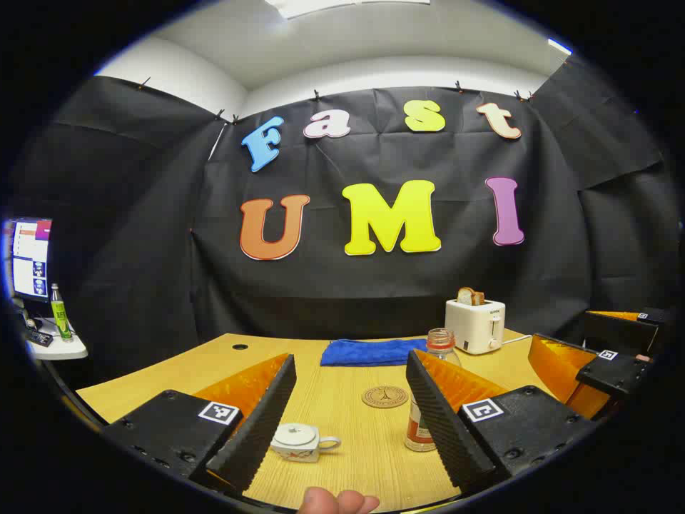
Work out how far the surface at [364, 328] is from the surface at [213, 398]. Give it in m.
0.703 meters.
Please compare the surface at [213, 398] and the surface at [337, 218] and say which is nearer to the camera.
The surface at [213, 398].
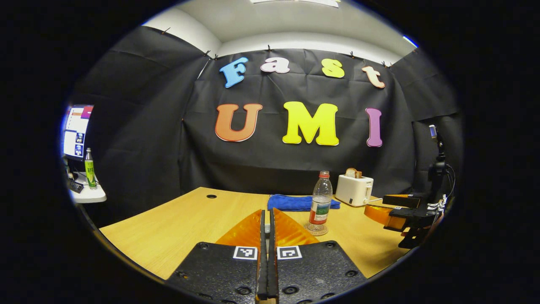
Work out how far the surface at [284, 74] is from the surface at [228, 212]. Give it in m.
1.013 meters.
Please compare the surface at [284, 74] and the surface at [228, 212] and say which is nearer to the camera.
The surface at [228, 212].
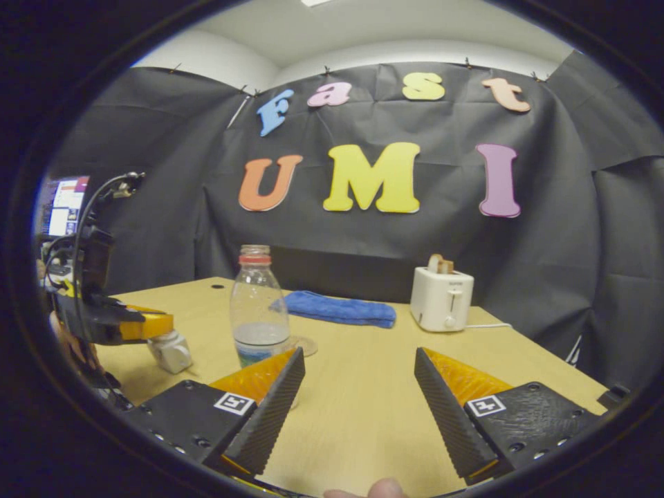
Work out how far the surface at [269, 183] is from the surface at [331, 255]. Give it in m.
0.524 meters.
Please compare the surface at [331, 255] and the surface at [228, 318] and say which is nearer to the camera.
The surface at [228, 318].
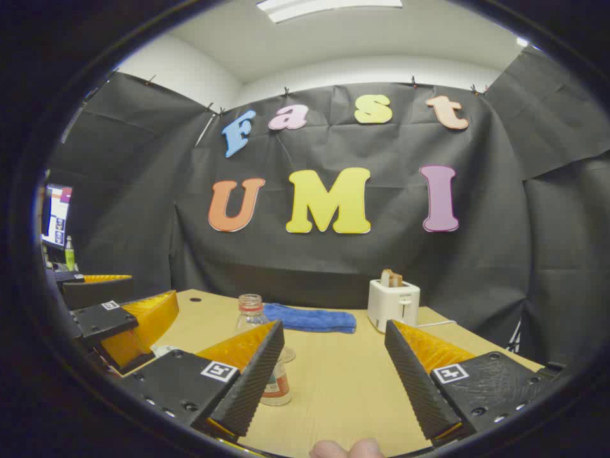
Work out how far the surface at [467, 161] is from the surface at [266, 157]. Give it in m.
1.021 meters.
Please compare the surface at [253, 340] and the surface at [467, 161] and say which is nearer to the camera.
The surface at [253, 340].
